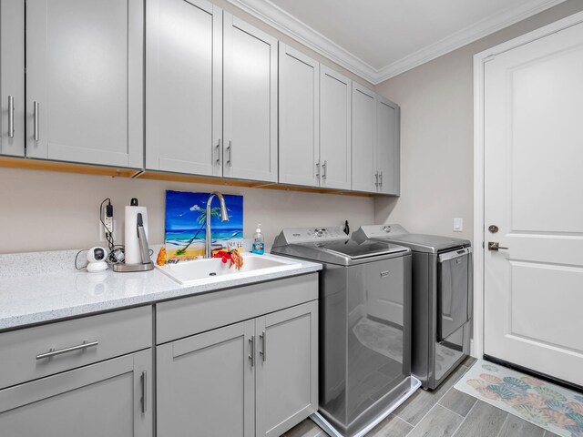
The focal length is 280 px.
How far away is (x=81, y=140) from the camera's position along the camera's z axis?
1162 millimetres

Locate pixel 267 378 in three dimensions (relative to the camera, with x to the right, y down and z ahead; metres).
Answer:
(-0.12, 0.79, 1.36)

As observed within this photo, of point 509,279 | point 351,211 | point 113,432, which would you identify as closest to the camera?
point 113,432

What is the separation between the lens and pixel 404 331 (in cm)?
184

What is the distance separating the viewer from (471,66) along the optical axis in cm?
235

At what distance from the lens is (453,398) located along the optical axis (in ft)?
5.92

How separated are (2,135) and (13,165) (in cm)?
31

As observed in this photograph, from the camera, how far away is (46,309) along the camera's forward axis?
83cm

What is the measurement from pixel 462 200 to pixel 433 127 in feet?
2.43

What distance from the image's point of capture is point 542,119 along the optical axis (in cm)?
198

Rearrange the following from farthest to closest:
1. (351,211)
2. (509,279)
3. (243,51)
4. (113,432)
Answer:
(351,211) → (509,279) → (243,51) → (113,432)

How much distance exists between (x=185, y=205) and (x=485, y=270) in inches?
93.3

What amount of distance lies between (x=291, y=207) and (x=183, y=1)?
1.47 meters

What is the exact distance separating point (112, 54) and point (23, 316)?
1.09m

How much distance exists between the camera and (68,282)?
1158 mm

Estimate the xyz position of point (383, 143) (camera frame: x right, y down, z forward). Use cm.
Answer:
(87, -71, 261)

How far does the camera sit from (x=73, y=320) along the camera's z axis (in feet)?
2.89

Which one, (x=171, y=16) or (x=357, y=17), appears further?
(x=357, y=17)

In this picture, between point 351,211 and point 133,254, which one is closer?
point 133,254

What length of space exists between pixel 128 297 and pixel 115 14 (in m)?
1.23

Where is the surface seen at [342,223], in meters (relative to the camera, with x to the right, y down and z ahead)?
(0.51, 0.05, 2.74)

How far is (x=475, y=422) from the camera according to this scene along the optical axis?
62.3 inches

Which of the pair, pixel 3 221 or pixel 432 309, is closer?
pixel 3 221
